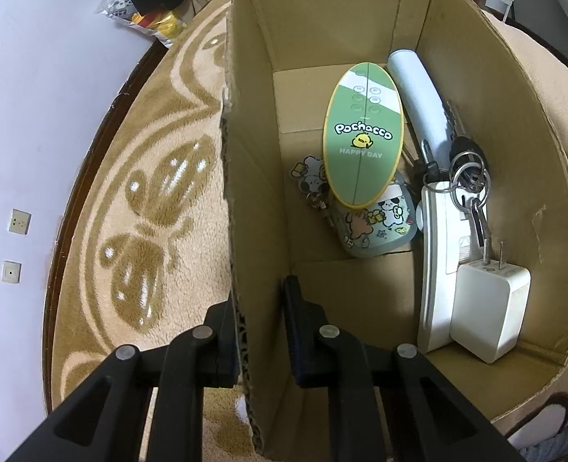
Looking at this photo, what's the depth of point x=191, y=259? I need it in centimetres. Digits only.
19.6

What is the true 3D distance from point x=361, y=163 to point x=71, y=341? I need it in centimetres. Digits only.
37.7

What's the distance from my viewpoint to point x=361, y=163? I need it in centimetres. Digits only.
14.5

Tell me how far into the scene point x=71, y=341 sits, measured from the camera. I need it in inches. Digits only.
8.6

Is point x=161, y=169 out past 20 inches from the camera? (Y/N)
N

